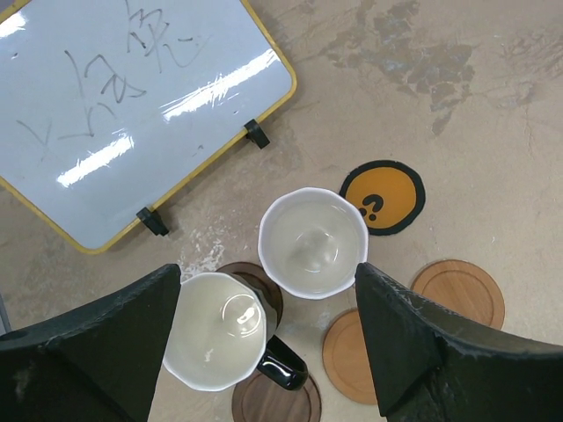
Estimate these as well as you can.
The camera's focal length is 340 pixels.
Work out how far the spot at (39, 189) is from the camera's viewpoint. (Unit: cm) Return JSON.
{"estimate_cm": 33.6}
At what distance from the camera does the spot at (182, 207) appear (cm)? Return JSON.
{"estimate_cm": 39.4}
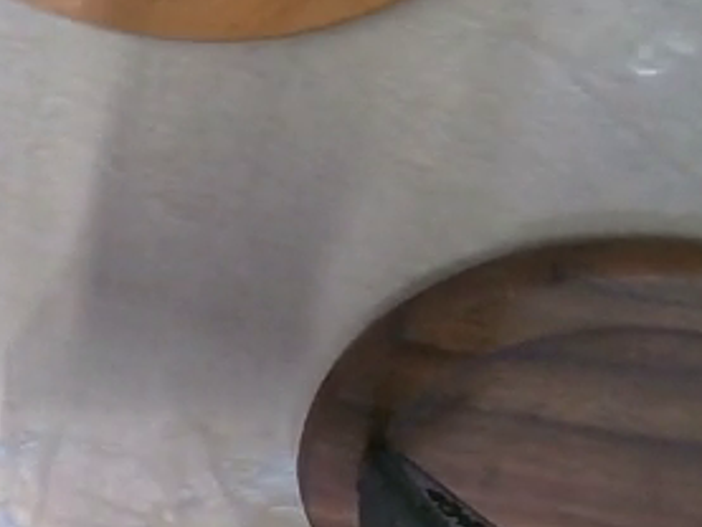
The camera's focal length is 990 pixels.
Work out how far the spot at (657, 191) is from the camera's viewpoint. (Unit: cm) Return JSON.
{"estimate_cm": 12.7}
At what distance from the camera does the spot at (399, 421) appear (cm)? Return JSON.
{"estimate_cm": 14.8}
